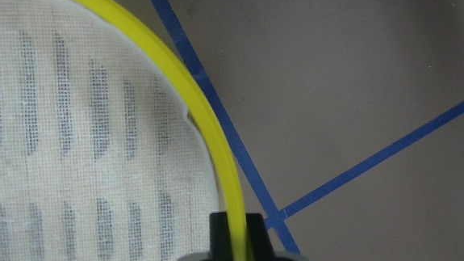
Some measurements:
The distance from the gripper fingertips to the whitish cloth liner at <53, 148> is what? [meters] Roughly is fine. Number only.
0.09
